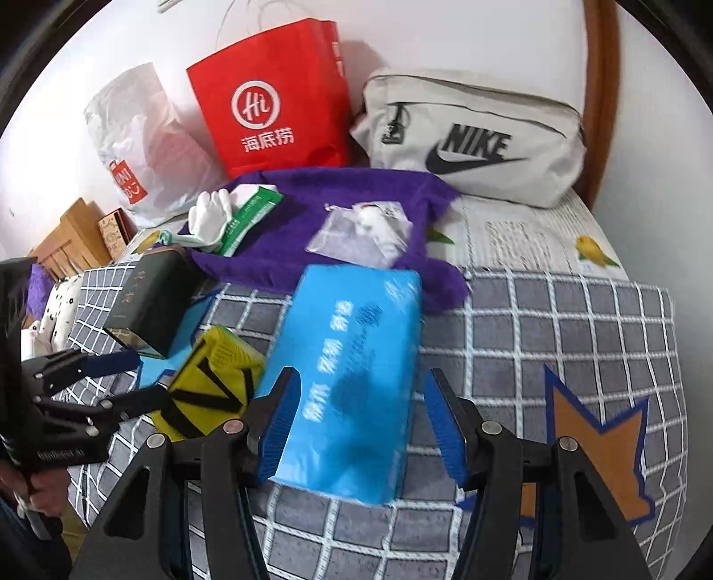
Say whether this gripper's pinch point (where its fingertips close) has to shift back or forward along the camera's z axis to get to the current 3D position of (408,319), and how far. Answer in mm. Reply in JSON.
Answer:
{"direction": "forward", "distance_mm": 40}

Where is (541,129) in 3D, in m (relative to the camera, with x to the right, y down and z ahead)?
(0.245, -0.238, 0.258)

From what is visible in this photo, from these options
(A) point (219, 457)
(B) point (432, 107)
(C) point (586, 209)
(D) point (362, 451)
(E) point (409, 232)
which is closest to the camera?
(A) point (219, 457)

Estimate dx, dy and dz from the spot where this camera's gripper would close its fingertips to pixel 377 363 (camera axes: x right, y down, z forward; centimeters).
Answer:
(0.7, -0.3, 2.1)

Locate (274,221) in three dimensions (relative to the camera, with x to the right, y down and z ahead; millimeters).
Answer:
(-120, -112, 352)

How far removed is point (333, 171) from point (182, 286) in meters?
0.259

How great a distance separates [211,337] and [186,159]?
39.2 centimetres

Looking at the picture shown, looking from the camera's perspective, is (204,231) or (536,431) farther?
(204,231)

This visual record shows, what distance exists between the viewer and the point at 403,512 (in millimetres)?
136

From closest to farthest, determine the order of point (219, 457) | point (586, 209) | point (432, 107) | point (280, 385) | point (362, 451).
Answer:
point (219, 457) < point (280, 385) < point (362, 451) < point (432, 107) < point (586, 209)

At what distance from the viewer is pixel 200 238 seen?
0.995 feet

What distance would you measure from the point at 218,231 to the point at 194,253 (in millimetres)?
61

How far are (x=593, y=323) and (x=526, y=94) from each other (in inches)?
12.11

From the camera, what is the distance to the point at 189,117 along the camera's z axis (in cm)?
40.5

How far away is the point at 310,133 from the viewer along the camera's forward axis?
35.0cm

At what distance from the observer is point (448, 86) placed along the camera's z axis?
270 millimetres

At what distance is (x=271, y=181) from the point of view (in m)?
0.404

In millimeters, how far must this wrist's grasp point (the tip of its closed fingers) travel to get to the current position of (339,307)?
61

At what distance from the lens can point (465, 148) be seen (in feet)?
0.973

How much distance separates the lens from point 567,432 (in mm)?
149

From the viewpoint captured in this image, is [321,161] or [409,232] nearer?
[409,232]

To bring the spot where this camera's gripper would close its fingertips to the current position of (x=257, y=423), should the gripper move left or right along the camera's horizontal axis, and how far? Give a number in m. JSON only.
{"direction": "left", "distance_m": 0.034}

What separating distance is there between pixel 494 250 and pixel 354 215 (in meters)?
0.167

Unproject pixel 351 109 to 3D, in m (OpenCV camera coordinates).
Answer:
(-0.018, -0.341, 0.394)

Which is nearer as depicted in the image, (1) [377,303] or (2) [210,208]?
(1) [377,303]

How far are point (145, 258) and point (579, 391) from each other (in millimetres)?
478

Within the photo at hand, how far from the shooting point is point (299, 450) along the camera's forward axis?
12.4 cm
